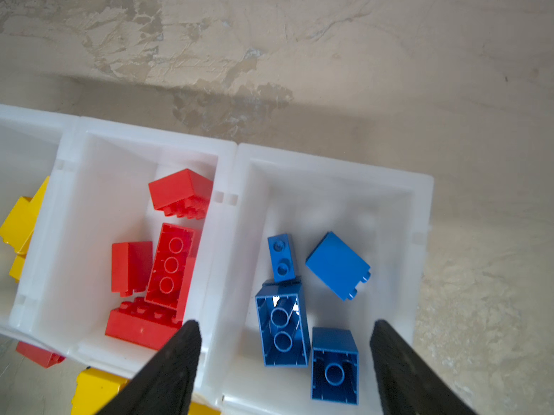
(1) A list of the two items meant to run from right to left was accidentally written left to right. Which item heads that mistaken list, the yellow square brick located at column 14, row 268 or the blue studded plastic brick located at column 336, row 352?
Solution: the yellow square brick
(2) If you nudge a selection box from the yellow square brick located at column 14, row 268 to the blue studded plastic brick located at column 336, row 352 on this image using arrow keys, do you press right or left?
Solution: right
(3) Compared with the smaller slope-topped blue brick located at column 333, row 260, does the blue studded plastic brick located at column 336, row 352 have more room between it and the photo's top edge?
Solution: yes
